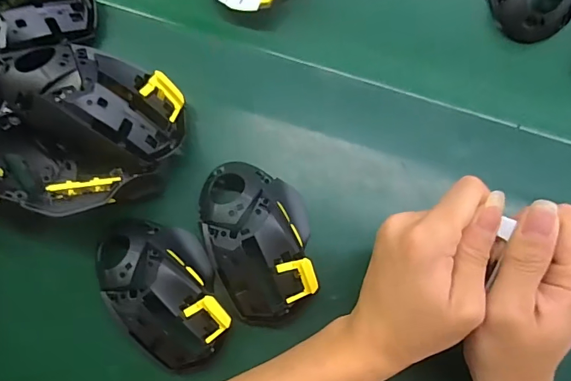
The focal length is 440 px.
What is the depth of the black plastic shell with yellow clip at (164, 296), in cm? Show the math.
Endpoints: (128, 219), (194, 368)
Actual size ≈ 11.3 cm
Size in pixels = √((194 − 128)² + (368 − 219)²) = 163 px
Distance from the camera = focal length × actual size / size in pixels = 440 × 11.3 / 163 = 30.5 cm
